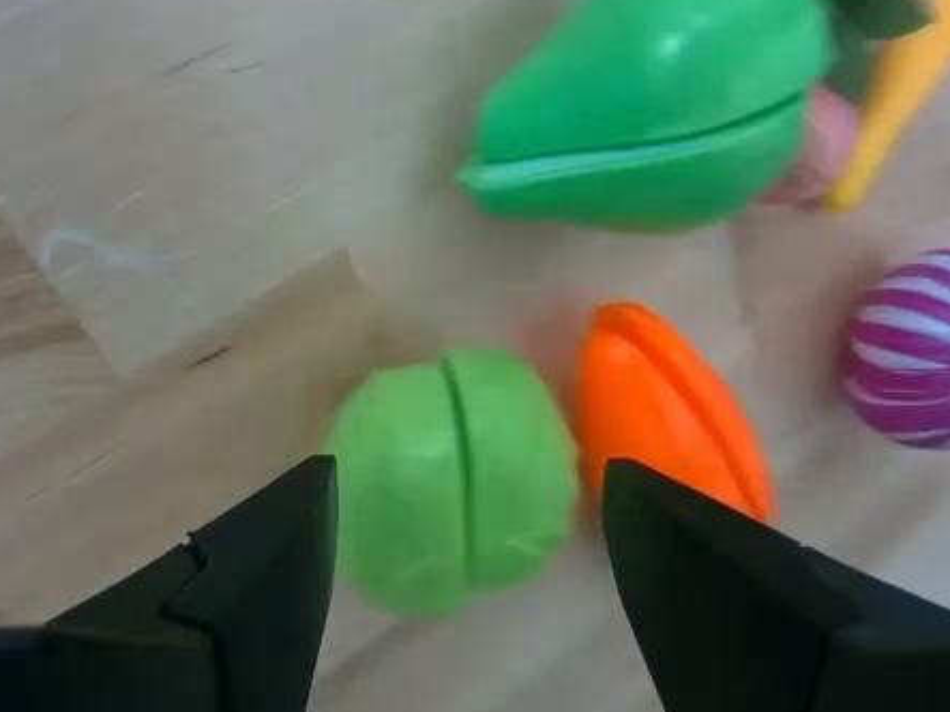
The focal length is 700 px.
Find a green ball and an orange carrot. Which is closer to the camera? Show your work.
Green ball: at (453, 447), depth ≈ 11.7 cm
Orange carrot: at (921, 54), depth ≈ 17.3 cm
Compare the depths: 11.7 < 17.3
Answer: green ball
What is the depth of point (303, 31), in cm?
12.0
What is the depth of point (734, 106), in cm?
10.9
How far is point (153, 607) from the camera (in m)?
0.061
